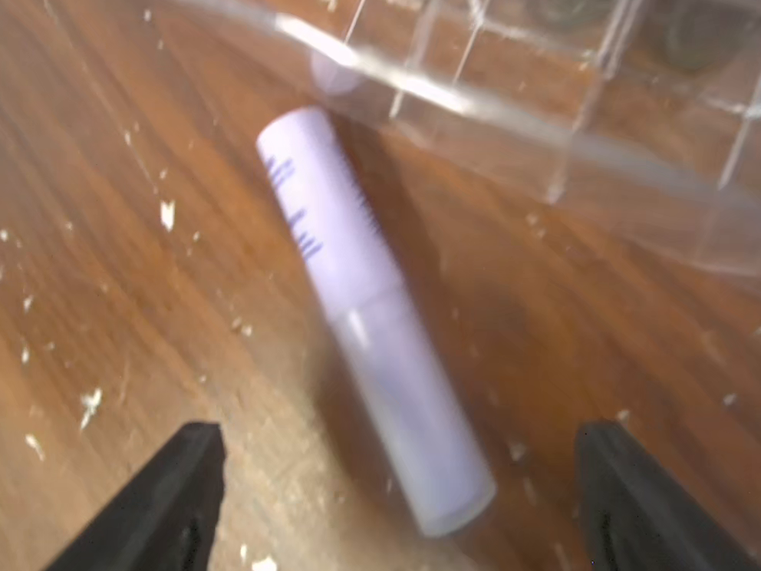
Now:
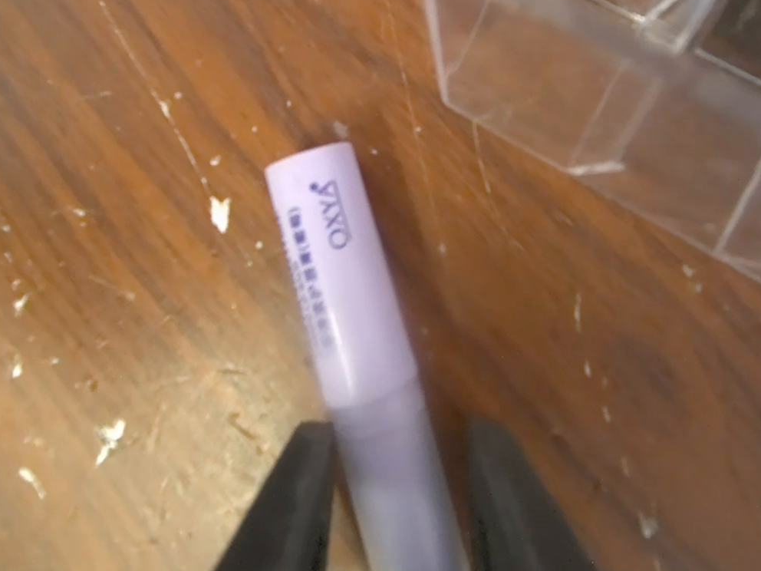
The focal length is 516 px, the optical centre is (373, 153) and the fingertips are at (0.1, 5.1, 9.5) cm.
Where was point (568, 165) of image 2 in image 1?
[419, 143]
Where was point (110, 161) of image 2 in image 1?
[90, 183]
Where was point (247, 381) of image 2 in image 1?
[188, 347]
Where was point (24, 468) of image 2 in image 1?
[29, 435]
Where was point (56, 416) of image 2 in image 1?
[52, 390]
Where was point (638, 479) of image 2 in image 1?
[505, 408]
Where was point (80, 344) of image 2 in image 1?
[69, 330]
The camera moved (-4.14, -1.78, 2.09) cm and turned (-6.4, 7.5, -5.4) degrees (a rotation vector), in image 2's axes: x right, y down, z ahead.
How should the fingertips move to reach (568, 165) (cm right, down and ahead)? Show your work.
In image 1: (419, 143)
Lens distortion: small
Without the rotation = (419, 143) rotated by (6.4, -7.5, 5.4) degrees = (355, 86)
Shift in x = 355 - 568 = -213 px
Pixels from centre = 355 - 373 = -18 px
Depth = (focal length * move right - pixels from centre * move ahead) / shift = (516 * (-4.14) - (-18) * 2.09) / (-213) = (-2136.24 - (-37.62)) / (-213) = -2098.62 / (-213) = 9.9 cm
Right of the camera = (x - centre x) * depth / focal length = (568 - 373) * 9.9 / 516 = 3.7 cm
Down from the camera = (y - centre y) * depth / focal length = (165 - 153) * 9.9 / 516 = 0.2 cm
Offset = (right, down, depth) - fingertips = (3.7, 0.2, 9.9) - (0.1, 5.1, 9.5) = (3.6, -4.9, 0.4) cm
Between the fingers? no
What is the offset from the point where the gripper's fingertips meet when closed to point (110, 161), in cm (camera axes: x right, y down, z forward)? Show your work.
In image 1: (90, 183)
Lens distortion: small
Without the rotation = (90, 183) rotated by (6.4, -7.5, 5.4) degrees = (-5, 93)
Shift in x = -5 - 110 = -115 px
Pixels from centre = -5 - 373 = -378 px
Depth = (focal length * move right - pixels from centre * move ahead) / shift = (516 * (-4.14) - (-378) * 2.09) / (-115) = (-2136.24 - (-790.02)) / (-115) = -1346.22 / (-115) = 11.7 cm
Right of the camera = (x - centre x) * depth / focal length = (110 - 373) * 11.7 / 516 = -6.0 cm
Down from the camera = (y - centre y) * depth / focal length = (161 - 153) * 11.7 / 516 = 0.2 cm
Offset = (right, down, depth) - fingertips = (-6.0, 0.2, 11.7) - (0.1, 5.1, 9.5) = (-6.1, -4.9, 2.2) cm
Between the fingers? no
